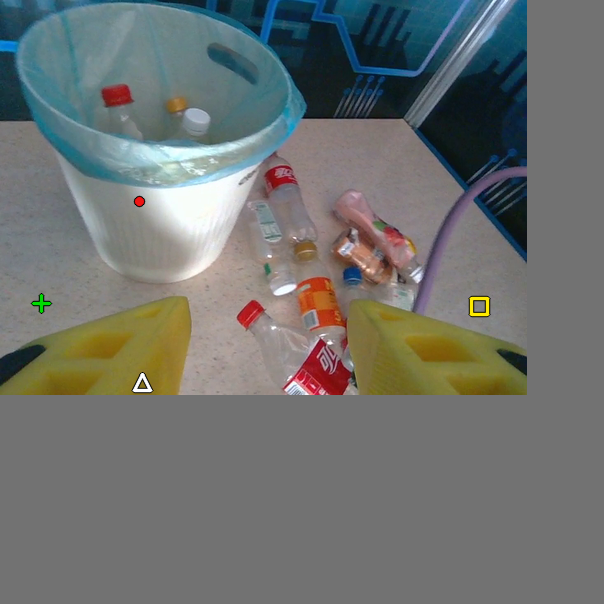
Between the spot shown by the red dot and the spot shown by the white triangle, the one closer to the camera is the spot shown by the white triangle.
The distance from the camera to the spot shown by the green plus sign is 16.7 inches.
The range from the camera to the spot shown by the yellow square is 23.7 inches.
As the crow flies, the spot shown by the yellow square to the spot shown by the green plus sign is 28.8 inches.
